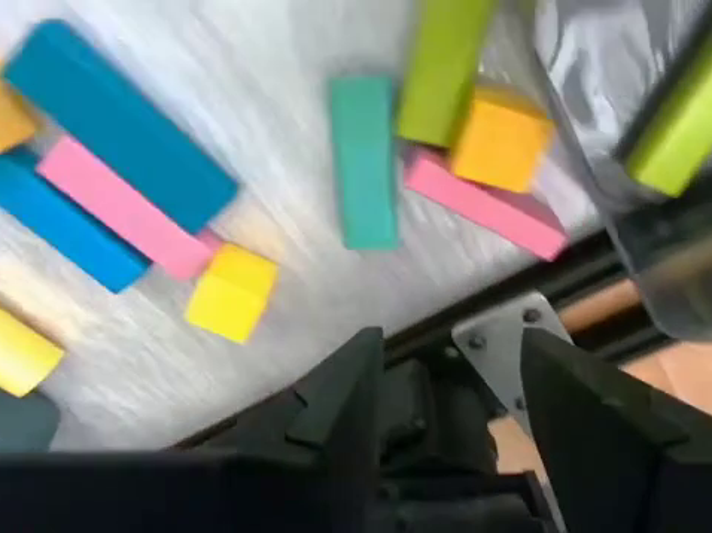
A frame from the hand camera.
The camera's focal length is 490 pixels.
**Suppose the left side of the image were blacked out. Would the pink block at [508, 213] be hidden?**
No

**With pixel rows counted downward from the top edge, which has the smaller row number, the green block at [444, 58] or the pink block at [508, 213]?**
The green block

